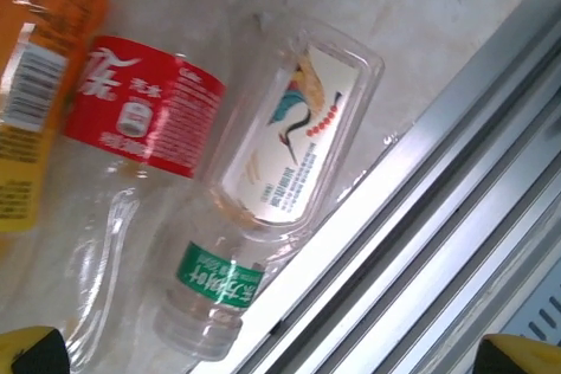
### If the camera were pointing due south, would the white bottle at (281, 162) be east or west of the orange bottle at (2, 97)?
west

### Which side of the rail at (452, 204), right or left in the camera view, faces away from the orange bottle at (2, 97)?
right

### After swapping the positions of the white bottle at (281, 162) and the red bottle at (139, 109) in an editor, which side of the white bottle at (281, 162) is the red bottle at (139, 109) on, left or right?
right

### Suppose the red bottle at (139, 109) stays put and the rail at (452, 204) gets nudged toward it. Seen from the camera, does the rail at (452, 204) slide right or left?
left

### Pulled directly away from the camera, would the rail at (452, 204) lead the way ahead of the red bottle at (139, 109)?
yes

### Applying a synthetic depth-of-field filter focused right near the lens, which would lose more detail, the rail at (452, 204) or the orange bottle at (2, 97)?
the rail

